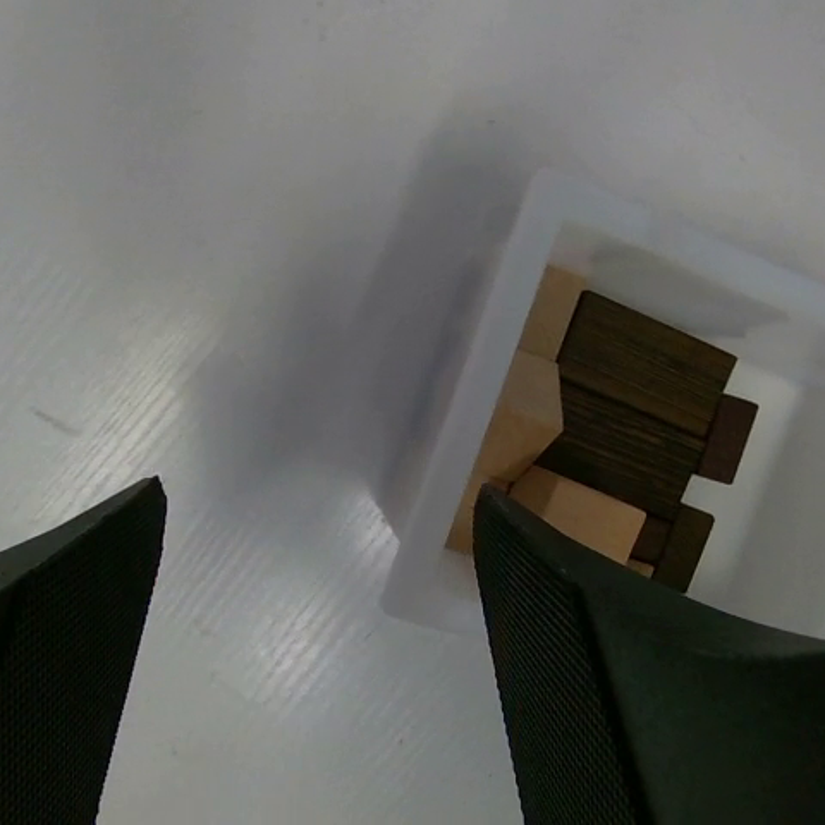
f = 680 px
- If x were measured rightward from the left edge, which of the dark block at (x=624, y=356) and the image centre would have the higher x, the object or the centre?
(A) the centre (B) the object
- B
- Is the light tan block at (x=590, y=516) lost if only the left half of the frame is kept?
(A) no (B) yes
- B
- Does the left side of the frame lie nearer to the light tan block at (x=590, y=516) than the right side does?
(A) yes (B) no
- B
- With pixel rows counted downward from the top edge, which has the smaller row number, the light tan block at (x=590, y=516) or the dark block at (x=624, y=356)?
(A) the dark block (B) the light tan block
- A
- If you pan a magnifier upward starting at the photo's bottom edge, which of the dark block at (x=624, y=356) or the light tan block at (x=590, y=516) does it pass over first?
(A) the dark block (B) the light tan block
- B
